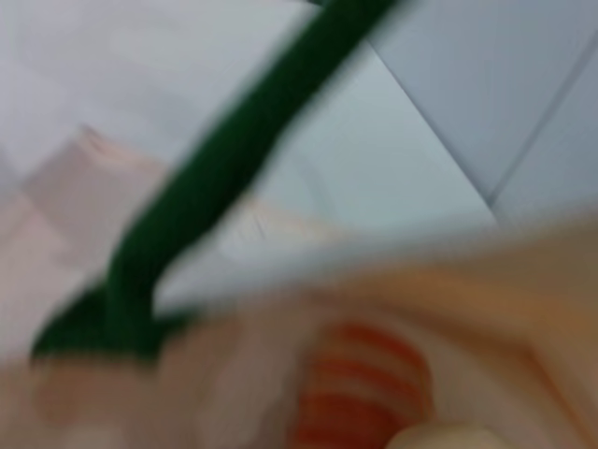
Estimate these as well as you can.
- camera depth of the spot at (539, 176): 0.433 m
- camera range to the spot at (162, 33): 0.511 m
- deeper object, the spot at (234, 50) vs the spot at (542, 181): the spot at (234, 50)
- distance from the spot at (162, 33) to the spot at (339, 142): 0.192 m
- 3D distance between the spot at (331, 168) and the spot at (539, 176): 0.158 m
